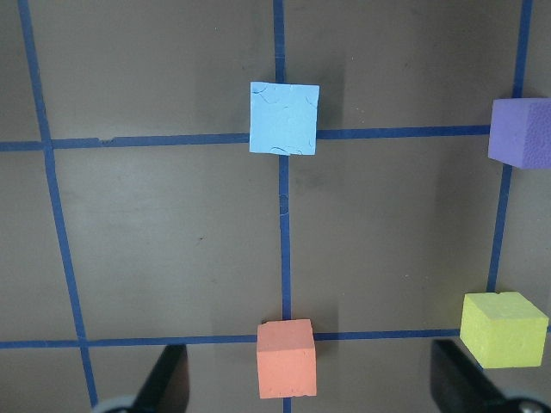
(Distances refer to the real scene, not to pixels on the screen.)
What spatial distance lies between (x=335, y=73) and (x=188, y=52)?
144mm

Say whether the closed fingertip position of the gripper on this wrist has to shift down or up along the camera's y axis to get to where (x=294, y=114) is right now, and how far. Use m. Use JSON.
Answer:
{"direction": "up", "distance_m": 0.139}

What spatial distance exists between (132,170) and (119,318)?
180 millimetres

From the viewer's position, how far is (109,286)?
45.8cm

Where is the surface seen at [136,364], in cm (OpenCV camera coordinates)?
(-17.1, 19.2, 48.8)

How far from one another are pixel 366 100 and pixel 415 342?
0.292 metres

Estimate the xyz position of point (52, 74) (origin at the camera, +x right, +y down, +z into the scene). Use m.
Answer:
(-0.221, -0.132, 0.393)

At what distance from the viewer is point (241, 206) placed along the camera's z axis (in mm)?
433

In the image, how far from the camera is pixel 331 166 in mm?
421

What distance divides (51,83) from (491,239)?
0.492 m

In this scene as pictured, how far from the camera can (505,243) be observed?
446mm

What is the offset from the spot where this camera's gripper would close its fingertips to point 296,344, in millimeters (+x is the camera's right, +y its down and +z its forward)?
(9, 86, 260)

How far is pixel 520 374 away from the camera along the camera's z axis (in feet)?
1.629

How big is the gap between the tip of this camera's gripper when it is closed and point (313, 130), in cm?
22.8

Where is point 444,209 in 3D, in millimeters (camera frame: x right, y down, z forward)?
(183, 2, 435)

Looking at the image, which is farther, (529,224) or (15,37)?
(529,224)

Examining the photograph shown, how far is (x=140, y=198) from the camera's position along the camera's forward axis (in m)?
0.429

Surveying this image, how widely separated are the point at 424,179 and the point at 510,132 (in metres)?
0.089

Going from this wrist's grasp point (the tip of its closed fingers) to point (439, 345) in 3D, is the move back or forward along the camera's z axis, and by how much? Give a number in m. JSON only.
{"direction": "back", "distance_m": 0.021}

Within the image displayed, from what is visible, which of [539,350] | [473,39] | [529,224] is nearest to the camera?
[473,39]

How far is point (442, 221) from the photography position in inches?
17.26

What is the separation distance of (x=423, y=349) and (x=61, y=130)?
1.565ft

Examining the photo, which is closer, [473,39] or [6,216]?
[473,39]

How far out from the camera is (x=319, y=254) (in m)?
0.449

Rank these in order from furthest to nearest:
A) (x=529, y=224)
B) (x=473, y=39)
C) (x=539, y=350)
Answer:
(x=529, y=224), (x=539, y=350), (x=473, y=39)

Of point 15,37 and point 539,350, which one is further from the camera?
point 539,350

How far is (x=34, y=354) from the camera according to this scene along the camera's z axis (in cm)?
48.3
